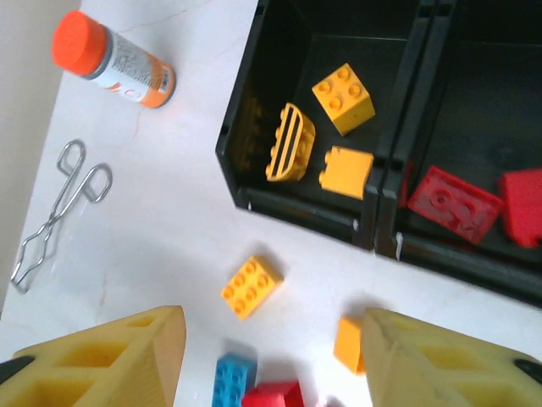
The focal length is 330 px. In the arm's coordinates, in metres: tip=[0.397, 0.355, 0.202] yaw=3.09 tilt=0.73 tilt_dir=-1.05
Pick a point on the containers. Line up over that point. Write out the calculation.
Containers: at (246, 153)
Going straight down, the gripper lands at: (376, 273)
Gap right in the picture ≈ -0.087 m
Gap up in the picture ≈ 0.095 m
Picture right, in the arm's axes = (cos(yaw), sin(yaw)) = (cos(3.09), sin(3.09)) = (-0.999, 0.052)
Picture up, in the arm's axes = (-sin(yaw), cos(yaw)) = (-0.052, -0.999)
Move = gap right × picture right + gap up × picture up = -0.087 × (-0.999, 0.052) + 0.095 × (-0.052, -0.999) = (0.082, -0.099) m
Goal = tip + move = (0.397, 0.355) + (0.082, -0.099) = (0.479, 0.256) m
Length of the move = √(0.082² + (-0.099)²) = 0.129 m
Lined up before the move (within 0.02 m)? 0.129 ≥ 0.02, so no
